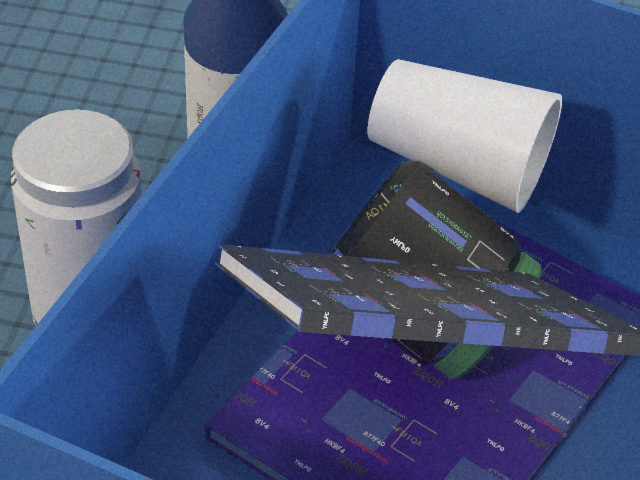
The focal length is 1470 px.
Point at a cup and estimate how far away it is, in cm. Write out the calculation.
Pixel: (467, 128)
Opposite edges: (443, 175), (479, 77)
Apparent span = √((479 − 443)² + (175 − 77)²) = 104 px
Actual span ≈ 5.7 cm
Depth = focal length × actual span ÷ apparent span = 1470 × 5.7 ÷ 104 = 80.6 cm
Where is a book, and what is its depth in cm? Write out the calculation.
Pixel: (424, 302)
Opposite edges: (243, 286), (627, 322)
Apparent span = √((627 − 243)² + (322 − 286)²) = 386 px
Actual span ≈ 18.2 cm
Depth = focal length × actual span ÷ apparent span = 1470 × 18.2 ÷ 386 = 69.3 cm
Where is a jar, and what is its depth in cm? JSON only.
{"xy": [69, 196], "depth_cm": 76.2}
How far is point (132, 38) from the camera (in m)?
1.058
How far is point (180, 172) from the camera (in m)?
0.733
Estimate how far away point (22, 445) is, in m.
0.619
